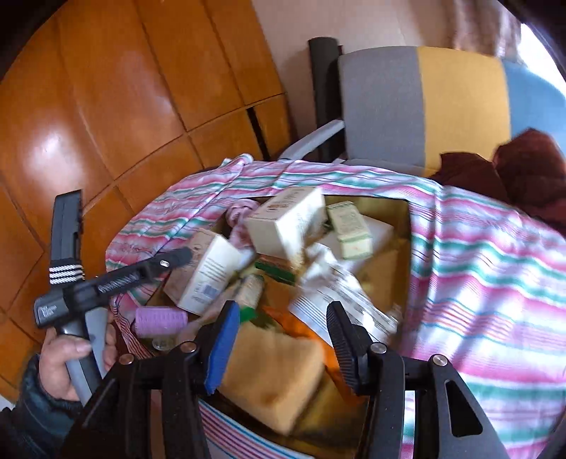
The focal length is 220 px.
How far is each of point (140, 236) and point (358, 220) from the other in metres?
0.546

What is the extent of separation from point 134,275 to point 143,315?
0.288 feet

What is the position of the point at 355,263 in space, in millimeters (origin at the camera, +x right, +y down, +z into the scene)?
(75, 16, 215)

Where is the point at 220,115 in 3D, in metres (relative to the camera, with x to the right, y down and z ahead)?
(-0.306, -0.652, 0.891)

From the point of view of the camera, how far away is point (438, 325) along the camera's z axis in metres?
0.154

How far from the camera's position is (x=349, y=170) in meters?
0.421

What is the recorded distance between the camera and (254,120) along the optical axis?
105.2 centimetres

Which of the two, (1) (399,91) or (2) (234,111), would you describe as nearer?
(1) (399,91)

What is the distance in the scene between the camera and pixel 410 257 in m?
0.202

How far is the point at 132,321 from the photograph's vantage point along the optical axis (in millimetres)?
286

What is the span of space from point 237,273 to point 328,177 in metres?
0.276

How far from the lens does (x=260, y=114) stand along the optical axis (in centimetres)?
106.1

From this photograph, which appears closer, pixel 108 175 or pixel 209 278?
pixel 209 278

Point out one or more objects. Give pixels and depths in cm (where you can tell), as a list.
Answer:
- paper leaflet [354,298]: 14.8 cm
- green-and-white box [348,230]: 20.5 cm
- yellow sponge [272,371]: 12.3 cm
- green-edged cracker pack [251,293]
- pink roller [161,321]: 20.6 cm
- large white box [283,226]: 22.6 cm

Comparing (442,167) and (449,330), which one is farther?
(442,167)

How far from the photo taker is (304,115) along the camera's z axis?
1.222 metres

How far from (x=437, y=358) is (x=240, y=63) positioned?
1.338 m

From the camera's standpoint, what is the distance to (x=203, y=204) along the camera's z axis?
1.662 ft
